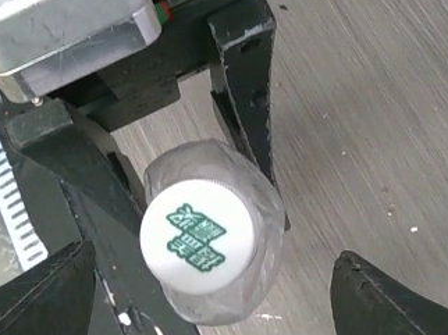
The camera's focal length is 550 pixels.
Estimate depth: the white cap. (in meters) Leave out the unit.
0.135
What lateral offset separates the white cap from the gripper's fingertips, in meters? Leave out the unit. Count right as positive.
-0.003
